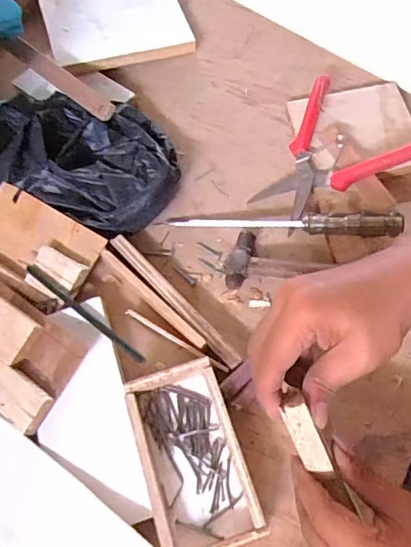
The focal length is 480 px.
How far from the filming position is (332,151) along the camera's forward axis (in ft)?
1.68

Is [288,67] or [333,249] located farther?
[288,67]

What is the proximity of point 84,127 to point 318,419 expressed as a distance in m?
0.40

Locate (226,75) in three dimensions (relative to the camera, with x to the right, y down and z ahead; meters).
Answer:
(0.026, -0.250, 0.606)

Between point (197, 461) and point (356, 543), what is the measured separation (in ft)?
0.47

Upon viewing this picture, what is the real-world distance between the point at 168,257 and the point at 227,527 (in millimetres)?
253

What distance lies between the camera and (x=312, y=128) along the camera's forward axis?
52.4cm

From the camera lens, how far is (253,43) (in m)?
0.62

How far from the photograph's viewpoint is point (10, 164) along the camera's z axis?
518 millimetres

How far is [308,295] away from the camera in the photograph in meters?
0.33

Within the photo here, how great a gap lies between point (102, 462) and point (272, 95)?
1.477 feet

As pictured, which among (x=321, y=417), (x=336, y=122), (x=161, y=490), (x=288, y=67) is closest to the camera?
(x=321, y=417)

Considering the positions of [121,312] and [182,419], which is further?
[121,312]

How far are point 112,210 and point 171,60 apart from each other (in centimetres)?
24.0

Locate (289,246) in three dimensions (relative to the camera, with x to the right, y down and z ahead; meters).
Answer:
(0.087, -0.028, 0.498)

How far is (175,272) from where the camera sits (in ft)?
1.62

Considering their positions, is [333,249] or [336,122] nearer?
[333,249]

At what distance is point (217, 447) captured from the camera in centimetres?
40.9

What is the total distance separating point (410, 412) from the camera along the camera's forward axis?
0.43 m

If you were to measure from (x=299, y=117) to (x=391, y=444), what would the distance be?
34.8cm

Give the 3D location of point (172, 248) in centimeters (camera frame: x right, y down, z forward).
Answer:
(-3.5, -2.6, 50.8)

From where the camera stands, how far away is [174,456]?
1.332 ft

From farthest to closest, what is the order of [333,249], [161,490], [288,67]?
[288,67] > [333,249] > [161,490]
